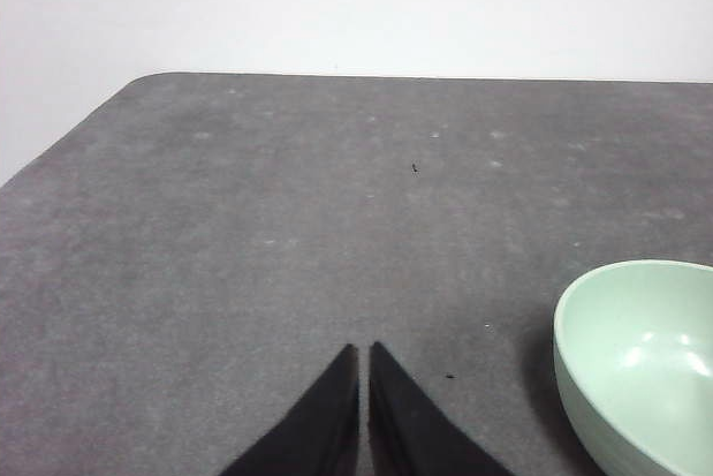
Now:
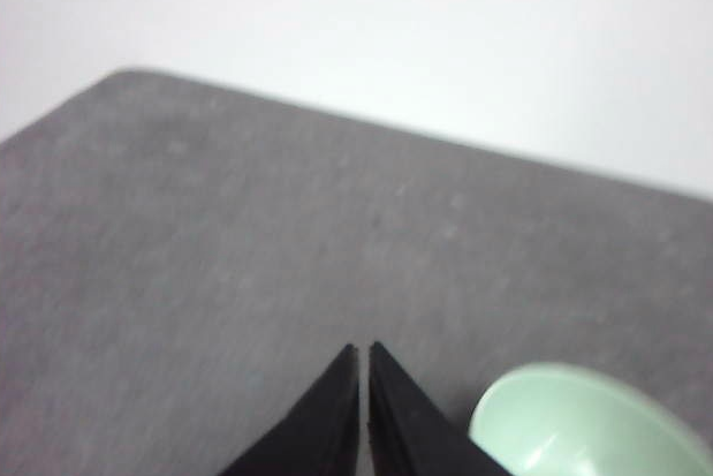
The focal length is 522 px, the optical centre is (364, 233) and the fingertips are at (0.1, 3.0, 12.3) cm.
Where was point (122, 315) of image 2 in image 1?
[173, 291]
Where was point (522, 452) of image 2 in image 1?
[618, 351]
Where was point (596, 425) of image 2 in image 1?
[699, 310]
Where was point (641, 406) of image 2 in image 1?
out of view
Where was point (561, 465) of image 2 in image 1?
[666, 357]
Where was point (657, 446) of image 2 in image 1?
out of view
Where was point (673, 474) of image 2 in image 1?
out of view
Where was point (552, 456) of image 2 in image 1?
[653, 350]
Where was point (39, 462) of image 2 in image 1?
[111, 436]
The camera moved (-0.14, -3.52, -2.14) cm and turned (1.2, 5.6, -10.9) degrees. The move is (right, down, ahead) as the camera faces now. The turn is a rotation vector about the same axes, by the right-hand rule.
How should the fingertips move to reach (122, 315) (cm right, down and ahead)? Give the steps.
Same point in image 1: (173, 291)
Lens distortion: small
Corrected for the turn = (173, 291) rotated by (-1.2, -5.6, 10.9) degrees = (104, 261)
Parallax in y = 261 - 315 = -54 px
Pixels from centre = 261 - 233 = 28 px
Depth = (focal length × move down - pixels from centre × move ahead) / parallax = (522 × (-3.52) - 28 × (-2.14)) / (-54) = (-1837.44 - (-59.92)) / (-54) = -1777.52 / (-54) = 32.9 cm
Right of the camera = (x - centre x) × depth / focal length = (122 - 364) × 32.9 / 522 = -15.3 cm
Down from the camera = (y - centre y) × depth / focal length = (315 - 233) × 32.9 / 522 = 5.2 cm
From the fingertips = (right, down, depth) - fingertips = (-15.3, 5.2, 32.9) - (0.1, 3.0, 12.3) = (-15.4, 2.2, 20.6) cm
Is that point where the fingertips would close? no
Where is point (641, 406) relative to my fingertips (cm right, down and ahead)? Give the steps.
Same point in image 1: out of view, so can't triangulate
Depth by eye ≈ 29.5 cm
Right of the camera ≈ 15.5 cm
Down from the camera ≈ 9.7 cm
From the fingertips = (right, down, depth) - fingertips = (15.5, 9.7, 29.5) - (0.1, 3.0, 12.3) = (15.4, 6.7, 17.2) cm
Is that point where the fingertips would close? no
